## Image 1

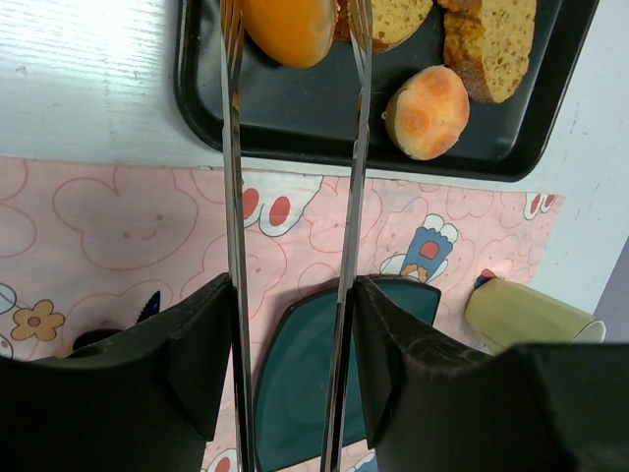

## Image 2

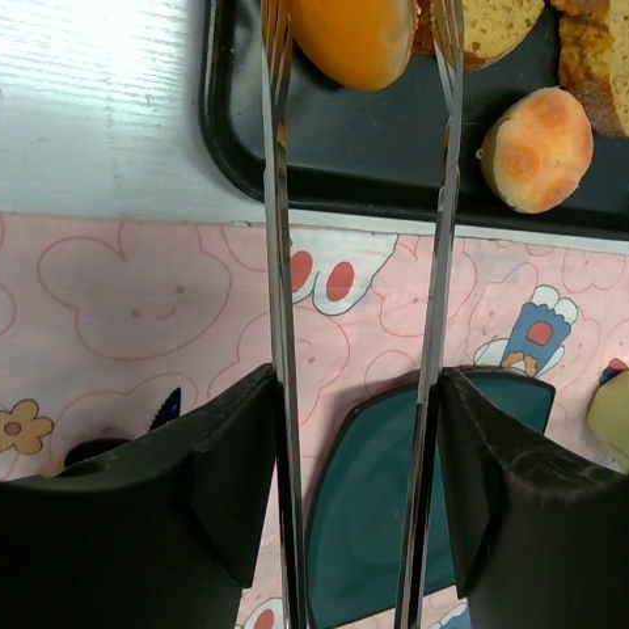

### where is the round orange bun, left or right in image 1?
right

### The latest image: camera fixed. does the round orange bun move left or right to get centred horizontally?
left

